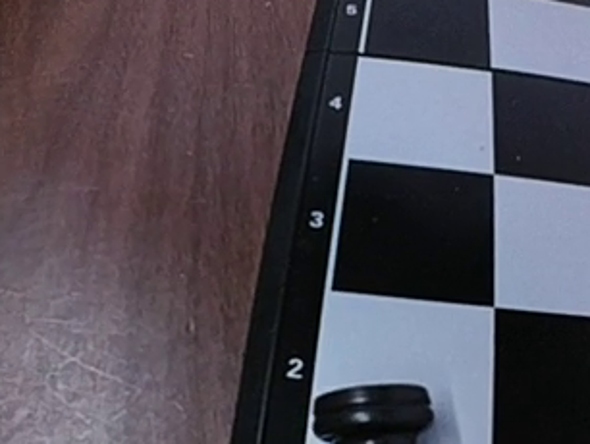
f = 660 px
* **3D dist the spot at column 234, row 205 to the spot at column 378, row 101:** 4.1 cm
* **viewer distance to the spot at column 573, row 149:** 13.9 cm
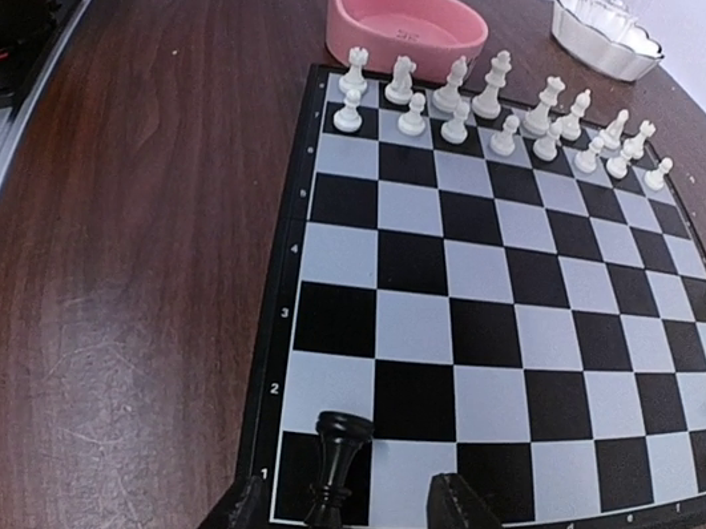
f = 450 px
* **3D dist the spot at column 289, row 237 to the spot at column 279, row 320:** 4.2 cm
* **viewer distance to the spot at column 568, row 124:** 27.5 cm
